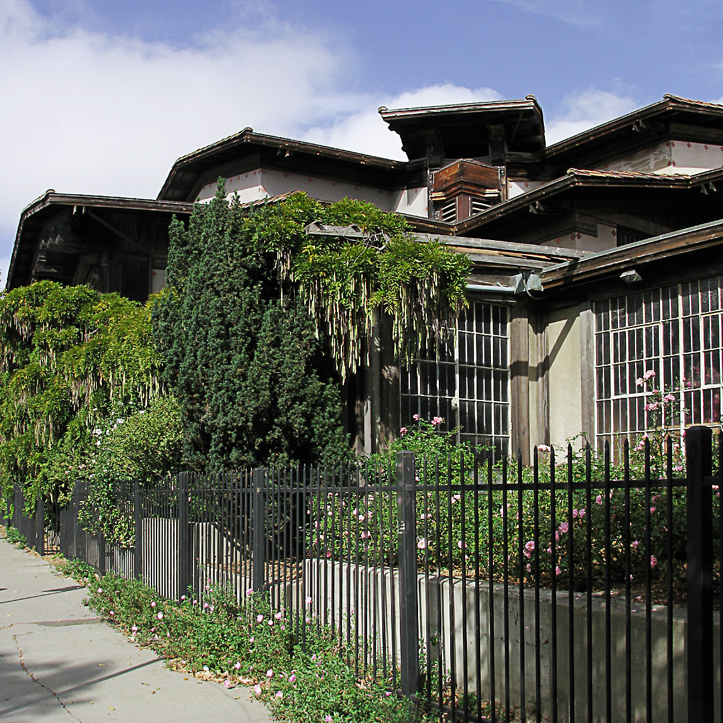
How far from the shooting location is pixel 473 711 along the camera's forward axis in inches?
196

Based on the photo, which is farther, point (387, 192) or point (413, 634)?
point (387, 192)

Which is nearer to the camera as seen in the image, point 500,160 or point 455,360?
point 455,360

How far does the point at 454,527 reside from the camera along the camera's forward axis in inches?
254

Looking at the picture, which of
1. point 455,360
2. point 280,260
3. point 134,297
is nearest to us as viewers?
point 280,260

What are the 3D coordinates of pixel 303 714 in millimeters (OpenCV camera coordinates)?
(-374, 2268, 5227)

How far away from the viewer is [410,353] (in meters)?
10.6

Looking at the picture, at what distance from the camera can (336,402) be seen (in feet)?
32.2

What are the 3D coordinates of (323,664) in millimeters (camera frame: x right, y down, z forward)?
(-252, 2013, 5398)

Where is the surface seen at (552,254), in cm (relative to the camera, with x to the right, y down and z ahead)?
(258, -145, 1098)

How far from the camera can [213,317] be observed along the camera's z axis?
936 cm

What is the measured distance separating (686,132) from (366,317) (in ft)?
29.9

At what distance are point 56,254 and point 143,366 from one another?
6.98 m

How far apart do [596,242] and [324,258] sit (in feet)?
18.8

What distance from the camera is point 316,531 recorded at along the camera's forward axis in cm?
577

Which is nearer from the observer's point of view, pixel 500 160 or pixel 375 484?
pixel 375 484

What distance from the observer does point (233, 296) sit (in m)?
9.45

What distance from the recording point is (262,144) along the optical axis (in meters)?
17.0

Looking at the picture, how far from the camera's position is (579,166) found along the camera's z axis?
17.5 metres

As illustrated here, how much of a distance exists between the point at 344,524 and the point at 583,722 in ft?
7.53

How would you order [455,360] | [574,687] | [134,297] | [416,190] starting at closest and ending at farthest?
[574,687] → [455,360] → [134,297] → [416,190]

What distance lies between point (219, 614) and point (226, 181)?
13.0m

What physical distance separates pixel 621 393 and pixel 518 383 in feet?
5.67
